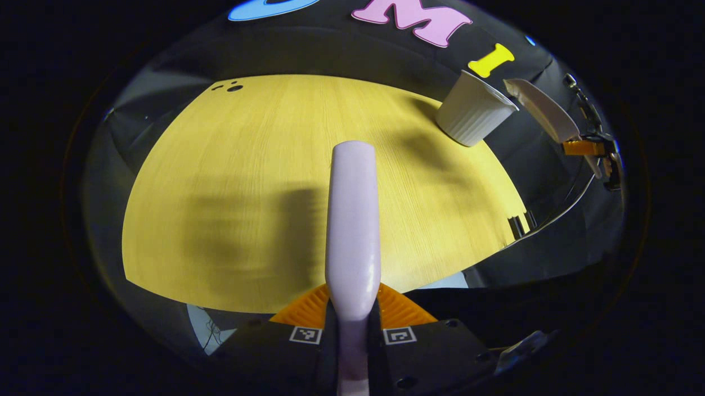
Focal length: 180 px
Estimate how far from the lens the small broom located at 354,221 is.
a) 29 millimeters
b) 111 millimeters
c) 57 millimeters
b
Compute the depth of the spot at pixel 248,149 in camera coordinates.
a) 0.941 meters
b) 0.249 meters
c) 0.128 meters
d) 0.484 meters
b
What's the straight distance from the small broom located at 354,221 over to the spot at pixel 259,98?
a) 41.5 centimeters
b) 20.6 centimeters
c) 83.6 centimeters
a
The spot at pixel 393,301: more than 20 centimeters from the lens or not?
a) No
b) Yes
a
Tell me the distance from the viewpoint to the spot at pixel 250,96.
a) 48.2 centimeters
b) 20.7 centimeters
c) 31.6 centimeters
c
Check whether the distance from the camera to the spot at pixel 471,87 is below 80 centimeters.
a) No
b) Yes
b
